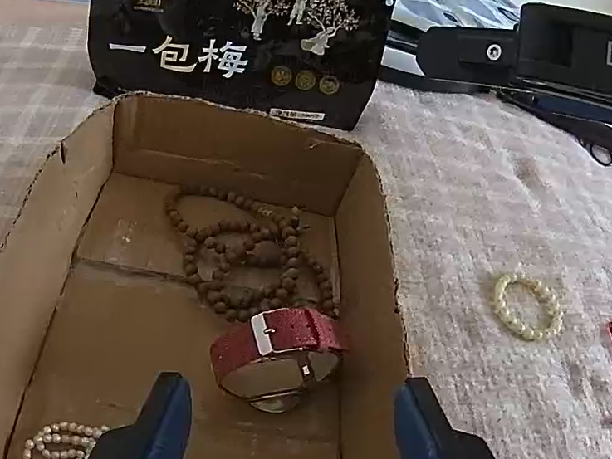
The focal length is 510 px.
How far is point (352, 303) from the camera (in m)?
0.276
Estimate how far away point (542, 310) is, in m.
0.337
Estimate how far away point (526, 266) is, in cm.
36.7
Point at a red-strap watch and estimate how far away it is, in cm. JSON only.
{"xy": [266, 361], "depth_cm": 20.9}
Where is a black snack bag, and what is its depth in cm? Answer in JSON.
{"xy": [215, 16], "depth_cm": 36.4}
